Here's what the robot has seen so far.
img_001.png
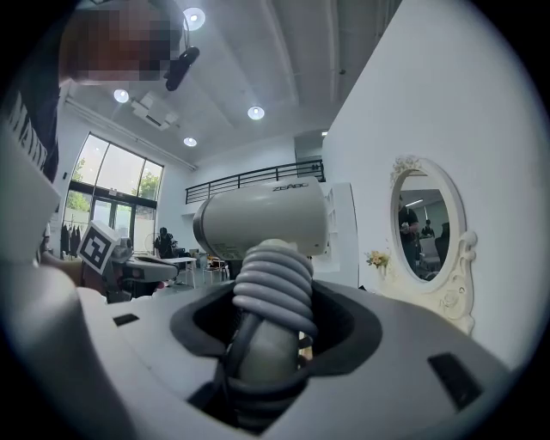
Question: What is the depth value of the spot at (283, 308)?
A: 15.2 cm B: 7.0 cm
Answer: B

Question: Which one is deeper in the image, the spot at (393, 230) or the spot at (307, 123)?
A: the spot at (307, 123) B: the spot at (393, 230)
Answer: A

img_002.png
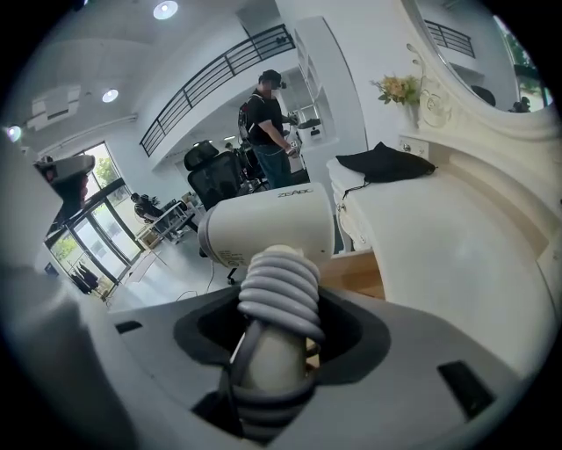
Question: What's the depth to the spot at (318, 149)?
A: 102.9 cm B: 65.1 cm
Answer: A

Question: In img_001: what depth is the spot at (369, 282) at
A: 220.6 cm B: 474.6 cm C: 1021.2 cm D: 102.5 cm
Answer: D

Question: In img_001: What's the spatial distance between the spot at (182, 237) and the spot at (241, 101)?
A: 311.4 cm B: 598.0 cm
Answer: B

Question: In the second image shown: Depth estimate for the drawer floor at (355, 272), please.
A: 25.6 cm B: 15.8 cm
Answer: A

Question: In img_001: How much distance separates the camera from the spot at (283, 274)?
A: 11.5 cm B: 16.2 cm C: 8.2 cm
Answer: C

